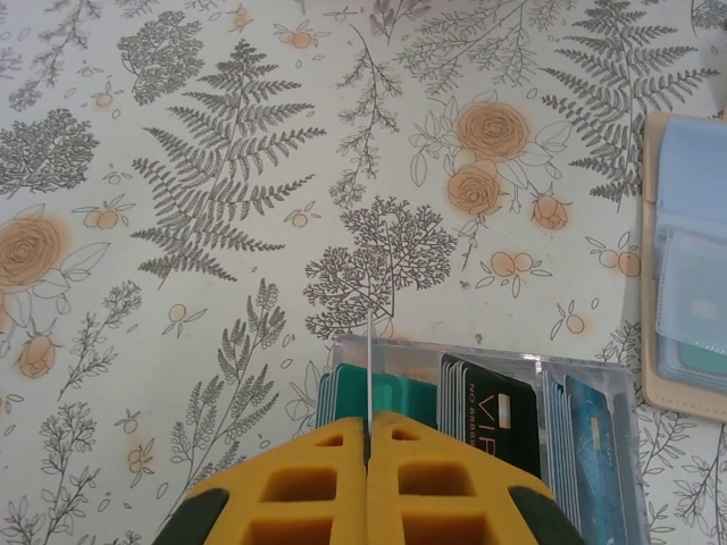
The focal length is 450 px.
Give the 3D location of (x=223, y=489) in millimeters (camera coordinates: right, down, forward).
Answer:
(-19, 31, 63)

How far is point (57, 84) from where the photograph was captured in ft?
0.867

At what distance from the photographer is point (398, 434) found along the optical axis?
82 millimetres

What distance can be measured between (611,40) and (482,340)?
0.681 feet

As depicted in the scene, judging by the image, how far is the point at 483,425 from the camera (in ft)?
0.450

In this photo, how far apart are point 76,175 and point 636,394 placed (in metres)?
0.297

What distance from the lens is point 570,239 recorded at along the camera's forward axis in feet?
0.721

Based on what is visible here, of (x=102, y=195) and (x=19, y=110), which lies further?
(x=19, y=110)

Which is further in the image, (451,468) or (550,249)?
(550,249)

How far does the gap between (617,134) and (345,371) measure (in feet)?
0.698

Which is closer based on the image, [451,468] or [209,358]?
[451,468]

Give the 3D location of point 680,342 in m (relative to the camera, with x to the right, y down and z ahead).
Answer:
(0.136, 0.029, 0.187)

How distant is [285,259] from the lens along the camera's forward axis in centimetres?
21.9

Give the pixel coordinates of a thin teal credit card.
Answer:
(370, 363)

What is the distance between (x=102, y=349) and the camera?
204mm

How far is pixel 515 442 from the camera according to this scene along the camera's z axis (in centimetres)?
14.7

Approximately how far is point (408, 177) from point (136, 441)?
6.99 inches

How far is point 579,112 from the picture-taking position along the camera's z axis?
24.8cm
